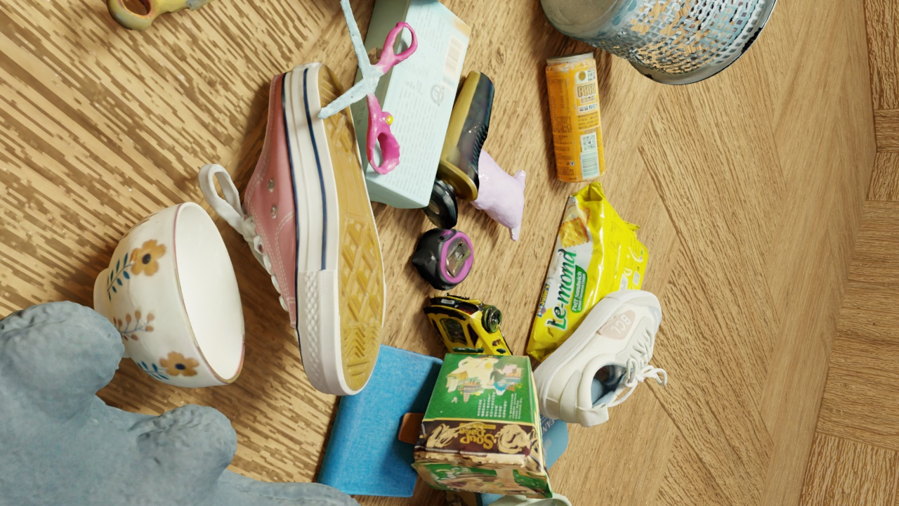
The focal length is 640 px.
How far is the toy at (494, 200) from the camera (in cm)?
67.0
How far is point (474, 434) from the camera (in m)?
0.539
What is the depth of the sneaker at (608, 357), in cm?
72.4
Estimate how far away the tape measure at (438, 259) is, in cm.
62.0
